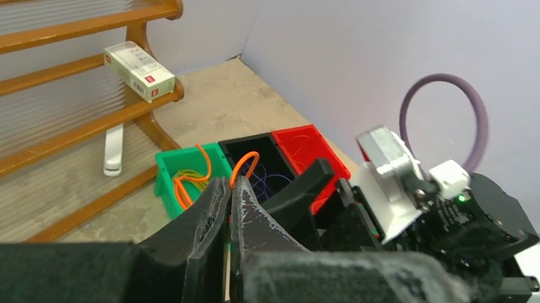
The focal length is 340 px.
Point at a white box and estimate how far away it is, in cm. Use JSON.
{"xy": [136, 67], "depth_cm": 53.1}
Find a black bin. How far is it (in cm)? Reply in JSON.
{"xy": [273, 175], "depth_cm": 67.3}
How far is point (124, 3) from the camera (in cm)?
50.7
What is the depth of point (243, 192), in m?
0.119
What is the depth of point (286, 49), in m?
0.906
